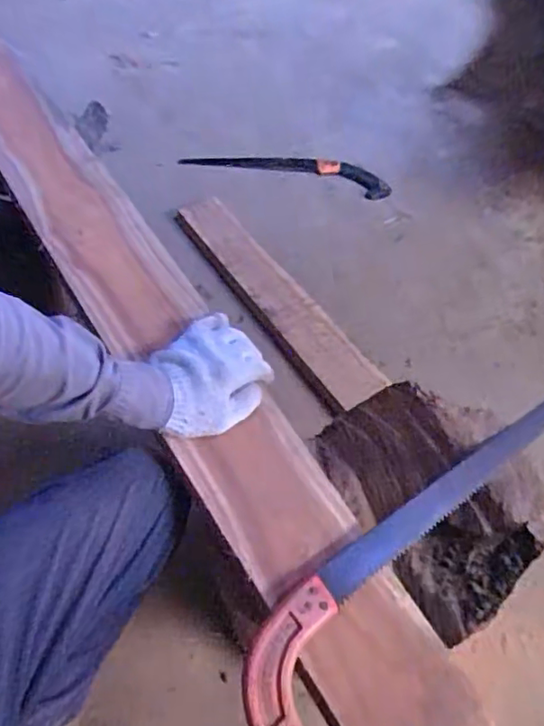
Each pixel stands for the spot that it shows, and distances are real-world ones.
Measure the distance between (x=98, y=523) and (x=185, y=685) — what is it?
42.9cm

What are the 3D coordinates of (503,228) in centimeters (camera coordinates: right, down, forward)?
(56.6, -32.8, 146.8)

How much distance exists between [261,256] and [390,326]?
1.077 ft

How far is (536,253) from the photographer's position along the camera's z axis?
142.2cm

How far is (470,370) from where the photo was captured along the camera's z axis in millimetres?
1247

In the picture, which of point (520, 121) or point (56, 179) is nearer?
point (56, 179)

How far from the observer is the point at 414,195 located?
56.17 inches

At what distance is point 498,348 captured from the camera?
1.261 meters

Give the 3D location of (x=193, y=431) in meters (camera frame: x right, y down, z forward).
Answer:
(-0.081, 0.070, 0.587)

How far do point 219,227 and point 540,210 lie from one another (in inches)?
32.33

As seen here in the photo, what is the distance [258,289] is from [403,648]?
80.6 centimetres

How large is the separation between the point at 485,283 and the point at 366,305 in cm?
27.1

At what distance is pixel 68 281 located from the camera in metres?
0.708

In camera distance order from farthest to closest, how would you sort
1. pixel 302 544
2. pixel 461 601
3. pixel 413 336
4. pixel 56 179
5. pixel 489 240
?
pixel 489 240 > pixel 413 336 > pixel 56 179 > pixel 461 601 > pixel 302 544

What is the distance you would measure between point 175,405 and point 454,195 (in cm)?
114.4

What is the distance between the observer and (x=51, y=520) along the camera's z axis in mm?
545

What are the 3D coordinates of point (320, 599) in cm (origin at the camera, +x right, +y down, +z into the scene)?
(4.2, 20.7, 50.8)

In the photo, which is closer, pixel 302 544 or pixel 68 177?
pixel 302 544

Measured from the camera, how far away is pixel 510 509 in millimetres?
610

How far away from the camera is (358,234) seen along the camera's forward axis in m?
1.417

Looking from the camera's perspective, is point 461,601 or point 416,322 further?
point 416,322

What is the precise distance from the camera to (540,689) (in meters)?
0.862

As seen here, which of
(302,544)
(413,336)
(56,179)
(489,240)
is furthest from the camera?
(489,240)
